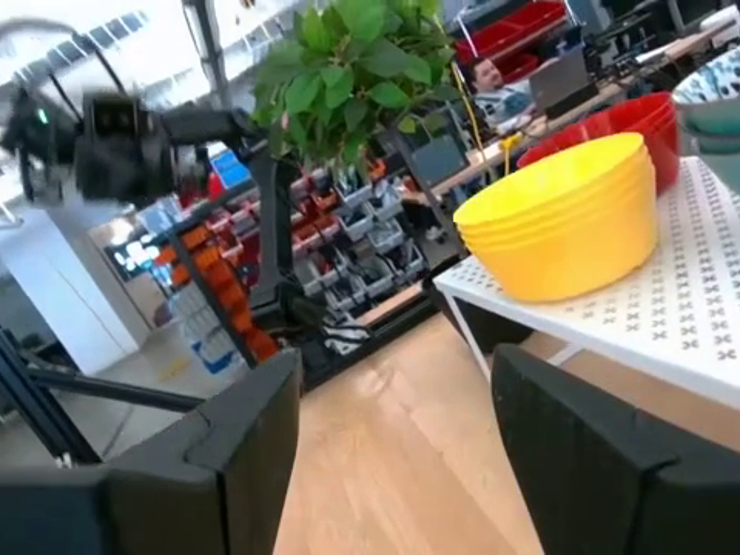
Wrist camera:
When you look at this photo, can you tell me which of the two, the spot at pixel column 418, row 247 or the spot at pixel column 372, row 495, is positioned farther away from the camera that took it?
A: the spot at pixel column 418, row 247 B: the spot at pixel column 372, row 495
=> A
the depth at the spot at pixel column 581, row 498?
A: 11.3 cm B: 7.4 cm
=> B
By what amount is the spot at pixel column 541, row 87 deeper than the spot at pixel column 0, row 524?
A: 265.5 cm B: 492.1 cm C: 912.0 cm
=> A
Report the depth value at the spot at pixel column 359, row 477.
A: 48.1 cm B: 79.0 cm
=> A
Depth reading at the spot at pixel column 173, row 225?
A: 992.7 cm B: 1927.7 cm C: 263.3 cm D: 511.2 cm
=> C
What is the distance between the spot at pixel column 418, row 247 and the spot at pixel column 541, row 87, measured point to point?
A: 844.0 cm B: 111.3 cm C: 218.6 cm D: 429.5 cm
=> B
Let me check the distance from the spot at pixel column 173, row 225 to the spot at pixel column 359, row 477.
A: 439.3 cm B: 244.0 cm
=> B
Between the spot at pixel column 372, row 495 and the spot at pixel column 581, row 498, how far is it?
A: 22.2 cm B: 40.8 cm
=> B
